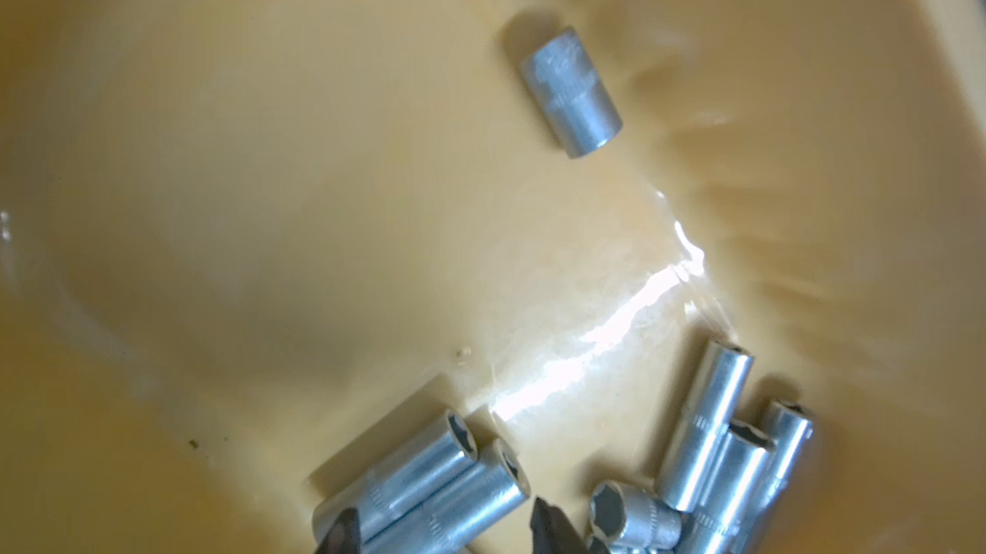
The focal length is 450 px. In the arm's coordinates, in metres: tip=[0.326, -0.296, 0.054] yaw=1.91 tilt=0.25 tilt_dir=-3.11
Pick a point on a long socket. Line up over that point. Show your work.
Long socket: pixel (433, 527)
Where the gripper would land: (443, 464)
Error right in the picture ≈ -0.003 m
Error up in the picture ≈ -0.018 m
Picture right, in the arm's axes = (cos(yaw), sin(yaw)) = (cos(1.91), sin(1.91)) = (-0.333, 0.943)
Picture up, in the arm's axes = (-sin(yaw), cos(yaw)) = (-0.943, -0.333)
Move = error right × picture right + error up × picture up = -0.003 × (-0.333, 0.943) + (-0.018) × (-0.943, -0.333) = (0.018, 0.003) m
Target = tip + move = (0.326, -0.296) + (0.018, 0.003) = (0.344, -0.293) m
Length of the move = √(0.018² + 0.003²) = 0.018 m
Lined up to begin with (within 0.02 m)? 0.018 < 0.02, so yes
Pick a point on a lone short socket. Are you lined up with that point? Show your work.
Lone short socket: pixel (571, 95)
Where the gripper would land: (443, 464)
Error right in the picture ≈ 0.029 m
Error up in the picture ≈ 0.084 m
Picture right, in the arm's axes = (cos(yaw), sin(yaw)) = (cos(1.91), sin(1.91)) = (-0.333, 0.943)
Picture up, in the arm's axes = (-sin(yaw), cos(yaw)) = (-0.943, -0.333)
Move = error right × picture right + error up × picture up = 0.029 × (-0.333, 0.943) + 0.084 × (-0.943, -0.333) = (-0.089, -0.001) m
Target = tip + move = (0.326, -0.296) + (-0.089, -0.001) = (0.237, -0.297) m
Length of the move = √((-0.089)² + (-0.001)²) = 0.089 m
Lined up (within 0.02 m)? 0.089 ≥ 0.02, so no
